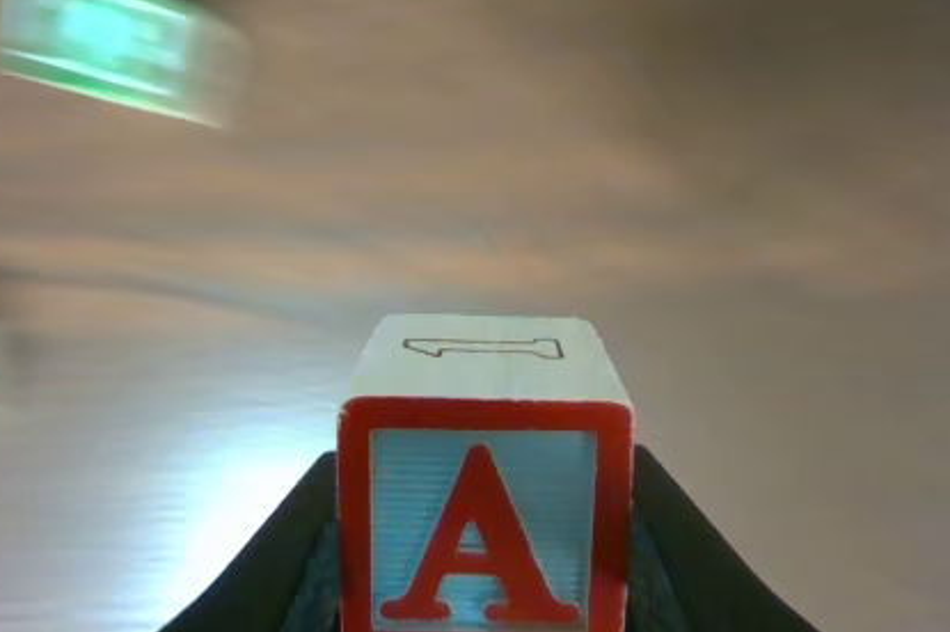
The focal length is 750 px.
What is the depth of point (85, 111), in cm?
21.9
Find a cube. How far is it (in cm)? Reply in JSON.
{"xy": [486, 413], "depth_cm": 7.4}
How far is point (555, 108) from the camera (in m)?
0.207
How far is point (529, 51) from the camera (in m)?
0.207
